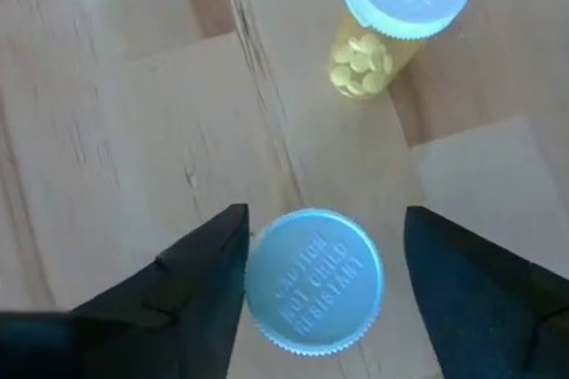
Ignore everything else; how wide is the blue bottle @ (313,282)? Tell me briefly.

3 centimetres or so.

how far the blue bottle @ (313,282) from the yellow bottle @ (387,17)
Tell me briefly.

I'd say 6 centimetres.

